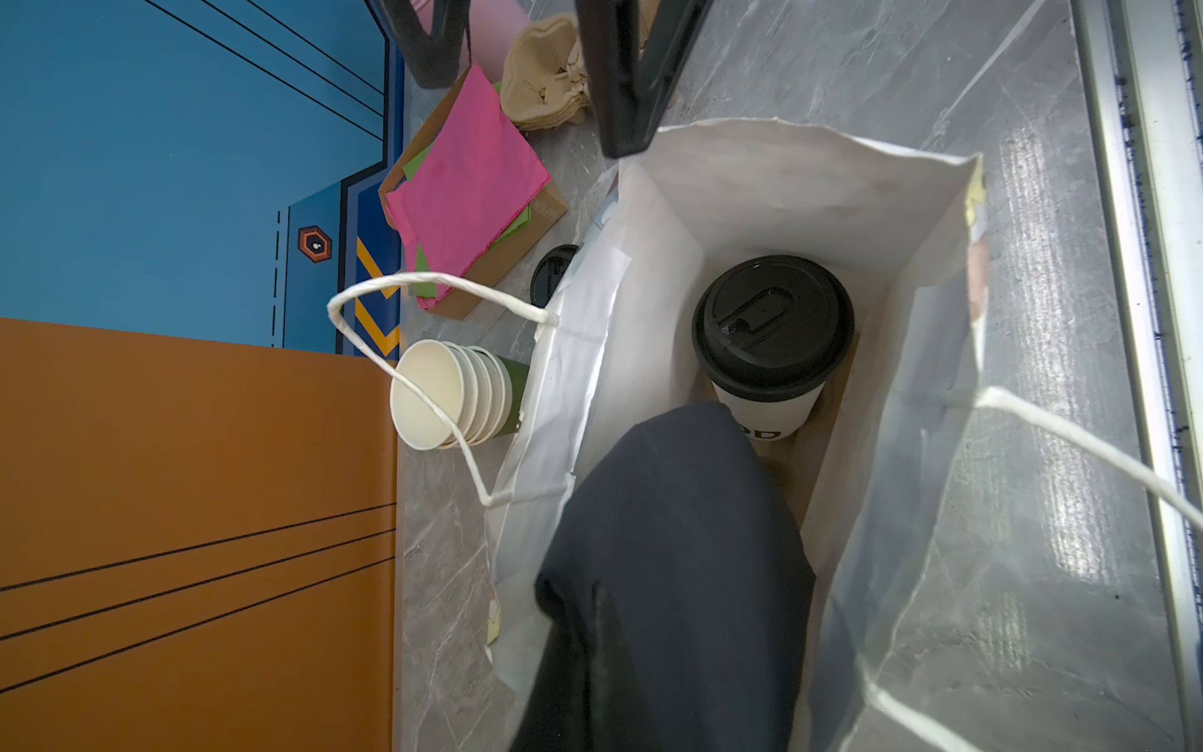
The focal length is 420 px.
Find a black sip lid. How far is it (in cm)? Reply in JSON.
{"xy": [774, 322], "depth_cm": 23.8}
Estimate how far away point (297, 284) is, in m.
0.542
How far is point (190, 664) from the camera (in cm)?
42.7
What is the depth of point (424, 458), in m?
0.584
